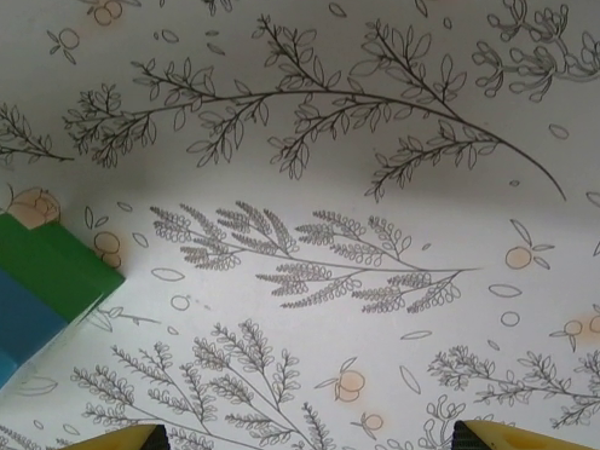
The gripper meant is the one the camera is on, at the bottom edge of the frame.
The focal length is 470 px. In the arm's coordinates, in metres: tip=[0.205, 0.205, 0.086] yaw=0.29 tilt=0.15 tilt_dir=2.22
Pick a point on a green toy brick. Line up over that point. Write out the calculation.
Green toy brick: at (51, 273)
Where the gripper would land: (320, 301)
Error right in the picture ≈ -0.078 m
Error up in the picture ≈ 0.020 m
Picture right, in the arm's axes = (cos(yaw), sin(yaw)) = (cos(0.29), sin(0.29)) = (0.958, 0.286)
Picture up, in the arm's axes = (-sin(yaw), cos(yaw)) = (-0.286, 0.958)
Move = error right * picture right + error up * picture up = -0.078 * (0.958, 0.286) + 0.020 * (-0.286, 0.958) = (-0.080, -0.003) m
Target = tip + move = (0.205, 0.205) + (-0.080, -0.003) = (0.125, 0.202) m
Length of the move = sqrt((-0.080)^2 + (-0.003)^2) = 0.080 m
Lined up before the move (within 0.02 m)? 0.080 >= 0.02, so no
